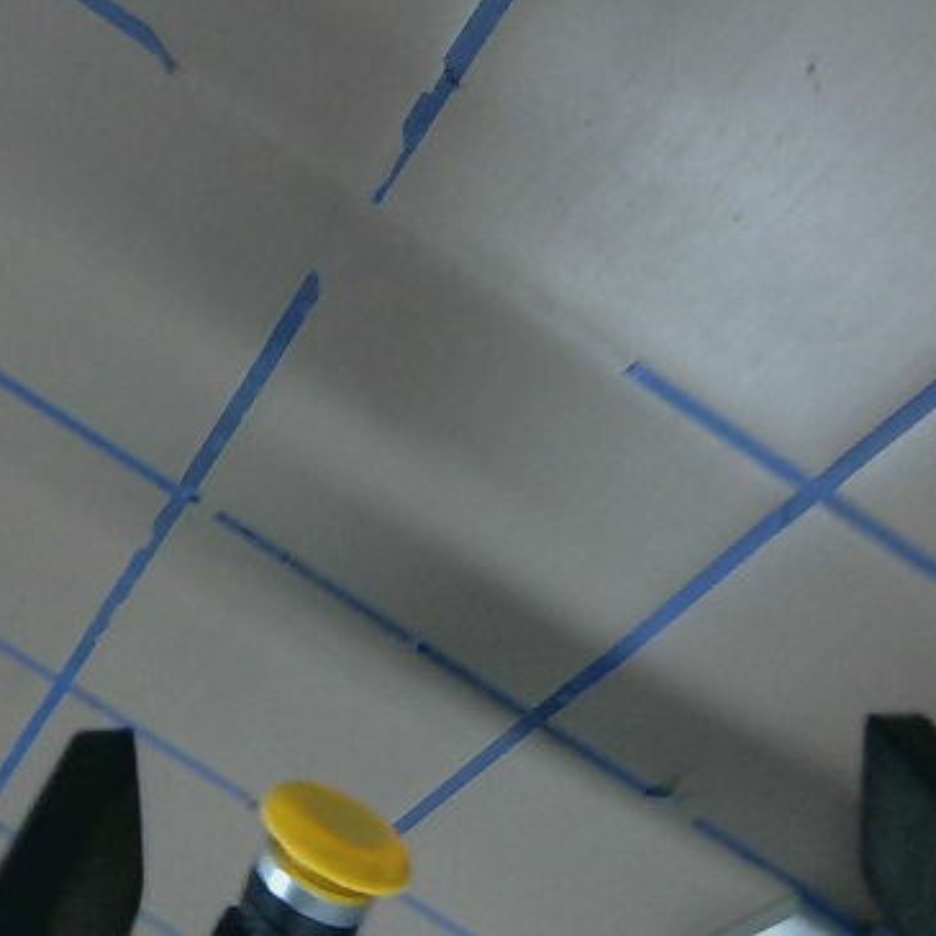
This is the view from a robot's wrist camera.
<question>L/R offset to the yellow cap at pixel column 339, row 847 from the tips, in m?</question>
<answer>0.033 meters to the left.</answer>
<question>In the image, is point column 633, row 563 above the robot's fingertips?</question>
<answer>Yes.</answer>
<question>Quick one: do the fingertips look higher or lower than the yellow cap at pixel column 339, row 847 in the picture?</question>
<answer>Higher.</answer>
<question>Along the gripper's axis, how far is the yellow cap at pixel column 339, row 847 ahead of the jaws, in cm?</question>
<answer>20.4 centimeters.</answer>
